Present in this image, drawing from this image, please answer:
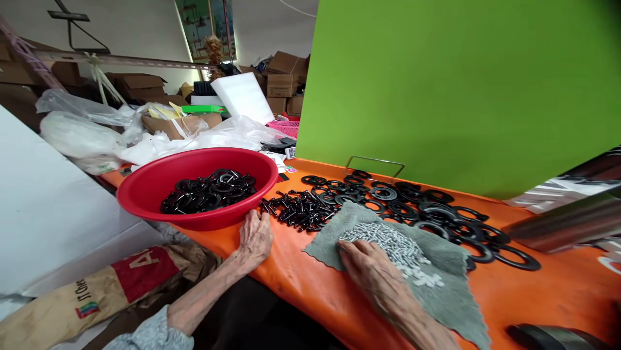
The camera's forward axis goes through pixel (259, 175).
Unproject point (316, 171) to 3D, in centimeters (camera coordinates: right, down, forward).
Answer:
(22.0, -1.9, 58.1)

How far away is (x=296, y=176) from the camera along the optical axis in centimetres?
54.6

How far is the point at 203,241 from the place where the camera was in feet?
1.124

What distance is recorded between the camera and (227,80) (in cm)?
70.1

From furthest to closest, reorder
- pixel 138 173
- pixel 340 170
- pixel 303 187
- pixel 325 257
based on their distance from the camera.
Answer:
pixel 340 170 → pixel 303 187 → pixel 138 173 → pixel 325 257

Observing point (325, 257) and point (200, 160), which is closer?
point (325, 257)

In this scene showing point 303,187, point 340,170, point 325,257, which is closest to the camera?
point 325,257

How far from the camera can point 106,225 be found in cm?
56.3

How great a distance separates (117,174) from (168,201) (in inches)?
17.03

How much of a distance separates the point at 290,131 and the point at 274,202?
1.865 feet

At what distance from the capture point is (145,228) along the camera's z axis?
2.216ft

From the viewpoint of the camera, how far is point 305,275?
0.264 meters

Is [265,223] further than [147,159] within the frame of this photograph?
No

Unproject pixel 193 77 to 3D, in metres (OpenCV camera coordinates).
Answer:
(-1.423, -2.816, 3.321)

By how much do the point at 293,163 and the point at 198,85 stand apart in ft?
2.552

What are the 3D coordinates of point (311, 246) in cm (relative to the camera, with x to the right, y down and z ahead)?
(10.7, 19.3, 30.9)

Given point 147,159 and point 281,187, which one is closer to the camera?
point 281,187

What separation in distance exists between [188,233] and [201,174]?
25.2 centimetres

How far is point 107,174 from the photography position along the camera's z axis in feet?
2.035

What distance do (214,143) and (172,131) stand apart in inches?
8.37

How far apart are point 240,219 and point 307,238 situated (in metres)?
0.157

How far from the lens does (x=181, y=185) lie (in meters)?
0.432

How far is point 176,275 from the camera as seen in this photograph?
565 millimetres
